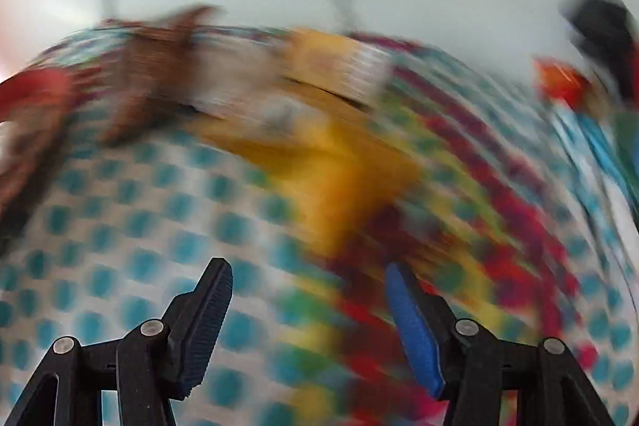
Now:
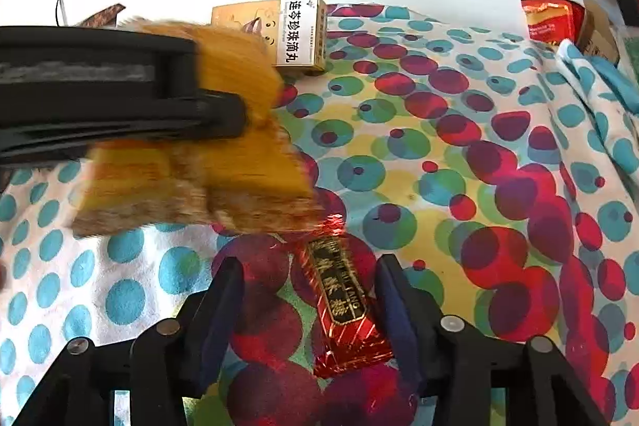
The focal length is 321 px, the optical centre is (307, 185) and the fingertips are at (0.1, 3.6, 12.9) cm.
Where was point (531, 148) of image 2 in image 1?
[526, 190]
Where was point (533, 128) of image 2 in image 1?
[529, 175]
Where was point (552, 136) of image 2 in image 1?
[542, 183]
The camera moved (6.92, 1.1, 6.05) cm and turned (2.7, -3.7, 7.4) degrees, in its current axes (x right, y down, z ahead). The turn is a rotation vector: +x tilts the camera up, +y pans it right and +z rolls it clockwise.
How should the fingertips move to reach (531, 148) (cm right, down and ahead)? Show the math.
Match in image 1: (526, 190)
Lens distortion: large, but it has little effect on this depth
Without the rotation = (526, 190) rotated by (-2.7, 3.7, -7.4) degrees = (557, 175)
Shift in y = 175 − 148 = 27 px
Pixels from centre = 175 − 185 = -10 px
Depth = (focal length × move down − pixels from centre × move ahead) ÷ shift = (321 × 1.1 − (-10) × 6.05) ÷ 27 = (353.1 − (-60.5)) ÷ 27 = 413.6 ÷ 27 = 15.3 cm
Right of the camera ≈ 13.1 cm
Down from the camera ≈ -2.1 cm
From the fingertips = (right, down, depth) − fingertips = (13.1, -2.1, 15.3) − (0.1, 3.6, 12.9) = (13.0, -5.7, 2.4) cm
Would closing now pinch that exact spot? no
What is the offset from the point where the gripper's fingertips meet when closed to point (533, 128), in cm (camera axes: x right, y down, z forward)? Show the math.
Match in image 1: (529, 175)
Lens distortion: large, but it has little effect on this depth
Without the rotation = (529, 175) rotated by (-2.7, 3.7, -7.4) degrees = (558, 159)
Shift in y = 159 − 128 = 31 px
Pixels from centre = 159 − 185 = -26 px
Depth = (focal length × move down − pixels from centre × move ahead) ÷ shift = (321 × 1.1 − (-26) × 6.05) ÷ 31 = (353.1 − (-157.3)) ÷ 31 = 510.4 ÷ 31 = 16.5 cm
Right of the camera ≈ 14.4 cm
Down from the camera ≈ -3.7 cm
From the fingertips = (right, down, depth) − fingertips = (14.4, -3.7, 16.5) − (0.1, 3.6, 12.9) = (14.3, -7.3, 3.6) cm
Would closing now pinch that exact spot? no
